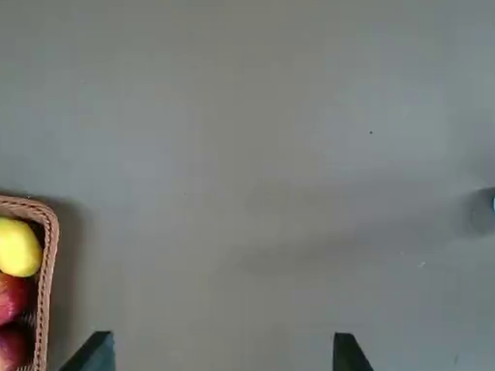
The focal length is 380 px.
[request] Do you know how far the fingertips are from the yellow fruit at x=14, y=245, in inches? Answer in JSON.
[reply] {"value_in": 17.5}
